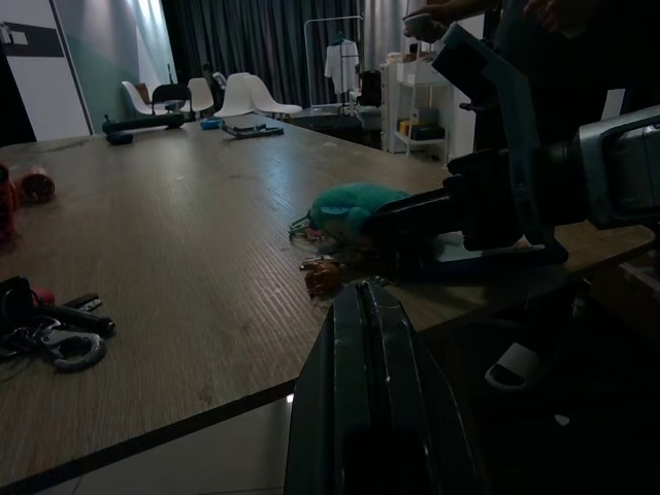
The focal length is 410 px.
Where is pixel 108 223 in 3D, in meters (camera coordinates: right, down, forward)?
(-0.251, -0.027, 0.467)

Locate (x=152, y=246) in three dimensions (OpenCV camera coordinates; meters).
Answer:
(-0.170, 0.000, 0.396)

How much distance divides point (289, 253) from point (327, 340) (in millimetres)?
272

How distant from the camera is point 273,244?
37.1 cm

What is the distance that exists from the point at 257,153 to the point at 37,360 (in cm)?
58.1

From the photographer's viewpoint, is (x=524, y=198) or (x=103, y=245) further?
(x=103, y=245)

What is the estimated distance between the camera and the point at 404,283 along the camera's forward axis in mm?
294

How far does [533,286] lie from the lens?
27.4 centimetres

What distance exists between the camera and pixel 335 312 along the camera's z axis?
0.296 feet

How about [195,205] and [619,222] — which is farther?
[195,205]

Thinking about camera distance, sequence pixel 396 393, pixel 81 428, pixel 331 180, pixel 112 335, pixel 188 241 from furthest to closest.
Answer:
pixel 331 180
pixel 188 241
pixel 112 335
pixel 81 428
pixel 396 393

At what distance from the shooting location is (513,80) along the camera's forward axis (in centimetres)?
22.0

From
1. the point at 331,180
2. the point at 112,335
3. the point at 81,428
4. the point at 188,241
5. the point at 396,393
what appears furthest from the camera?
the point at 331,180

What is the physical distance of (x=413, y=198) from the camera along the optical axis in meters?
0.278

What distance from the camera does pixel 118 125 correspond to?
1002 mm

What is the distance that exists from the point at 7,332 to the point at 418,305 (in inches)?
10.19

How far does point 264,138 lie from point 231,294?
2.184 feet

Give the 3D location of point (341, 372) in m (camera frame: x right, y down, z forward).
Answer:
(0.003, 0.022, 0.073)

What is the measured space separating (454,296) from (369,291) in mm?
192

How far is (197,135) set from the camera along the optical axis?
102.0 cm

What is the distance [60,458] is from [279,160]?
571 millimetres

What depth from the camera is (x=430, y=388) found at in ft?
0.234
